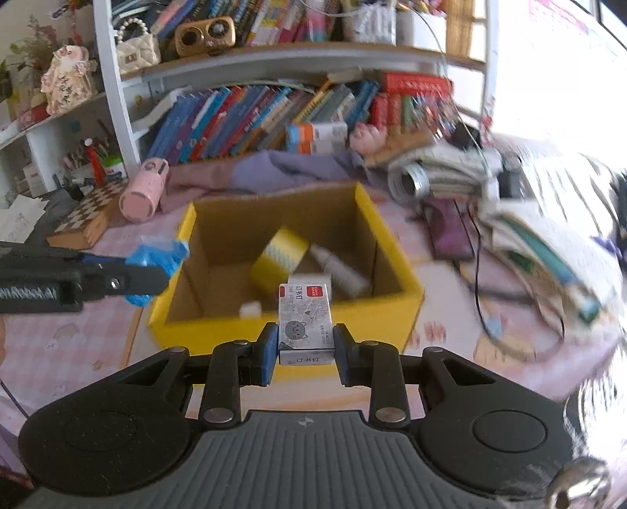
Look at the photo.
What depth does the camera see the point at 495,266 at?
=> Approximately 41.9 centimeters.
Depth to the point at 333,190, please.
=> 39.6 centimeters.
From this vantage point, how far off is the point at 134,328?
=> I'd estimate 36.2 centimeters.
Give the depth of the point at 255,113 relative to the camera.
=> I'd estimate 67.4 centimeters.
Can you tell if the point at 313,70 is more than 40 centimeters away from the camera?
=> Yes.
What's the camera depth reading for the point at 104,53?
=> The point at 104,53 sits about 43.0 centimeters away.
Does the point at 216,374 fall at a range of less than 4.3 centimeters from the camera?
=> No.
